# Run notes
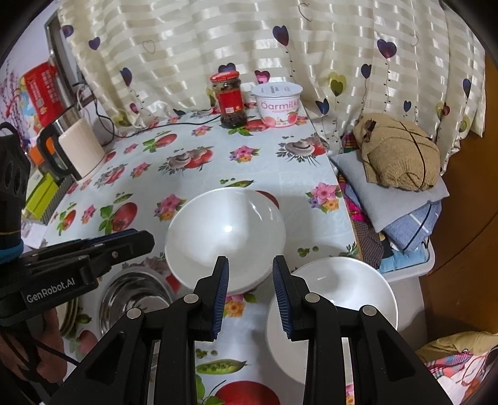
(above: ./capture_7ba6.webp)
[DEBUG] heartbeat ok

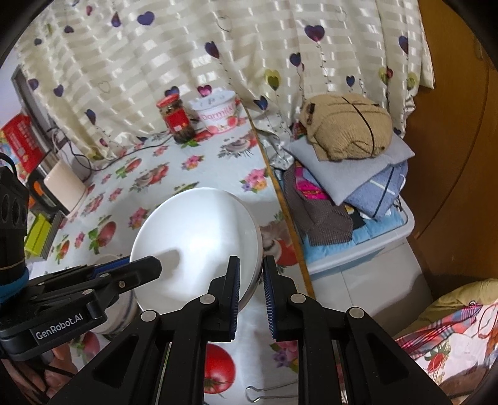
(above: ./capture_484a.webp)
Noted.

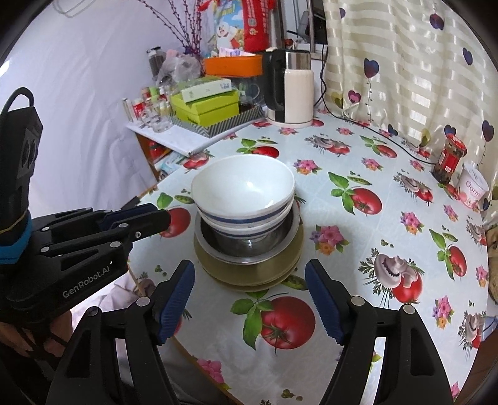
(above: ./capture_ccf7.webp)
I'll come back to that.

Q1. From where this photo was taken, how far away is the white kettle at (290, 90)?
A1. Around 42.9 cm.

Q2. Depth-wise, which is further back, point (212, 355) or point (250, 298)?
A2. My answer is point (250, 298).

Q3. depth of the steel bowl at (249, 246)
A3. It's about 21.1 cm away.

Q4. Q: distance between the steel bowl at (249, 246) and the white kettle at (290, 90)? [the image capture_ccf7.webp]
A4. 43.5 cm or so.

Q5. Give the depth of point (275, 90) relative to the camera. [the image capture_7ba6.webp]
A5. That's 35.5 cm.

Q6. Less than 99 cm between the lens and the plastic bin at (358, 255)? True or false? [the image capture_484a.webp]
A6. true

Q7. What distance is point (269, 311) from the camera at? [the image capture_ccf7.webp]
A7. Approximately 20.9 cm.

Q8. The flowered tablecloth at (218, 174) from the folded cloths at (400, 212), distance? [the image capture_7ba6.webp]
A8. About 47.1 cm, straight-line.

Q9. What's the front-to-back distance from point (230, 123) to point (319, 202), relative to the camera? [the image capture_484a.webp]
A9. 10.9 cm.

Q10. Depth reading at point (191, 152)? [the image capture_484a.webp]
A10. Roughly 43.7 cm.

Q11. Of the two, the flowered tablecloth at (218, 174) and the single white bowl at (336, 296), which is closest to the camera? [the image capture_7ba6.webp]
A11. The single white bowl is closer.

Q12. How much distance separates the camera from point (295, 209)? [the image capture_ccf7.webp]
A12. Looks like 22.7 cm.

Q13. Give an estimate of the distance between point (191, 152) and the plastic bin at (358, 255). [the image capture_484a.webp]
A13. Roughly 55.8 cm in a straight line.

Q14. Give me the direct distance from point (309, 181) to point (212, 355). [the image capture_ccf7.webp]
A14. That's roughly 32.9 cm.

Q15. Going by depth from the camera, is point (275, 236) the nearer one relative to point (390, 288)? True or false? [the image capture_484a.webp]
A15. true

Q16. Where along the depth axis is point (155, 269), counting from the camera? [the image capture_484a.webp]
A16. 13.3 cm, roughly.

